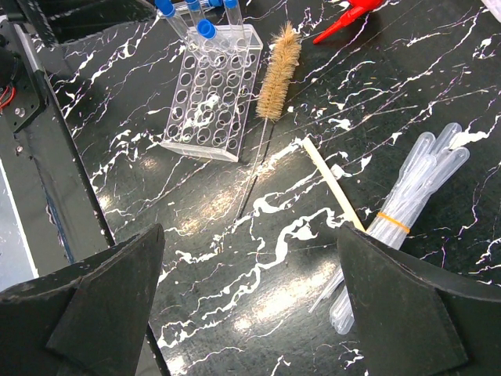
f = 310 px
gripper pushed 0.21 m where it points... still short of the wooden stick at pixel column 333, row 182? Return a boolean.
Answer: false
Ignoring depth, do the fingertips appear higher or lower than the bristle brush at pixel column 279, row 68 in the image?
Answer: lower
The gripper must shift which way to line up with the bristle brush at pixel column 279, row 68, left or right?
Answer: right
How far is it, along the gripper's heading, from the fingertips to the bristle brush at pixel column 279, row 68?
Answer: approx. 0.205 m
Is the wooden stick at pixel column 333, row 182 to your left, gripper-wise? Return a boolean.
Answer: false
